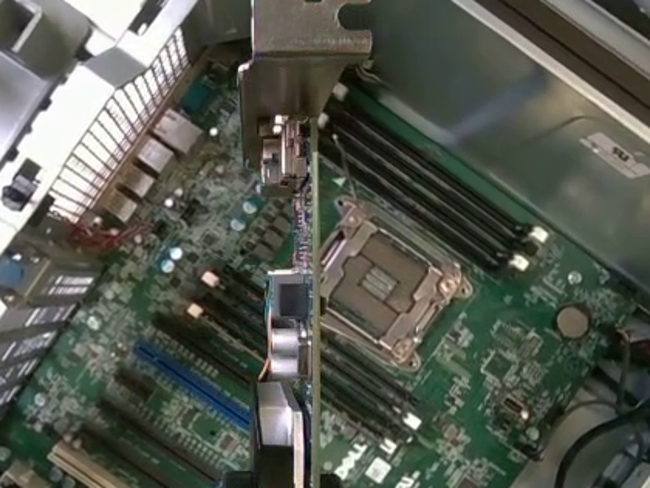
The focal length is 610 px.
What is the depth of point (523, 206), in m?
0.373
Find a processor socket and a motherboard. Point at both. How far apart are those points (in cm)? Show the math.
Processor socket: at (387, 285), depth: about 37.4 cm
Motherboard: at (471, 319), depth: about 37.7 cm
Difference in the image plane: about 5.7 cm
Depth difference = 37.7 - 37.4 = 0.3 cm
Distance = sqrt(difference in the image plane^2 + depth difference^2) = sqrt(5.7^2 + 0.3^2) = 5.7 cm
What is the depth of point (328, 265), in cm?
37.0
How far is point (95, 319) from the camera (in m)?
0.376
